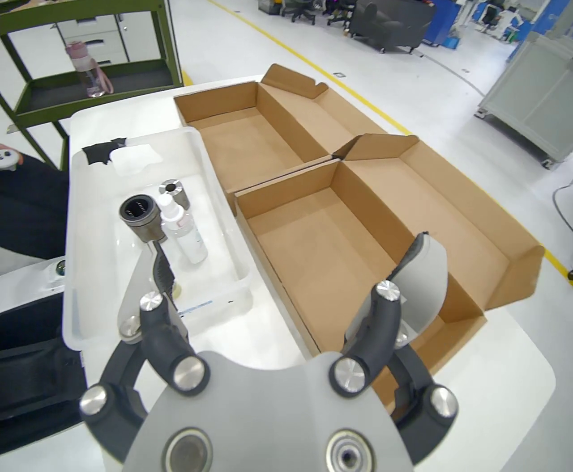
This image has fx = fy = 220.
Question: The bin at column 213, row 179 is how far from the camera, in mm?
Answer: 308mm

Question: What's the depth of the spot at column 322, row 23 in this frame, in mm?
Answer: 3272mm

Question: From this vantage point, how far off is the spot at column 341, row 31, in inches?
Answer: 122.3in

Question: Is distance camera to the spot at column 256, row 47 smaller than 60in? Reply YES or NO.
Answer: NO

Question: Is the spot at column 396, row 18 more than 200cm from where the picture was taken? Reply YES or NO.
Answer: YES

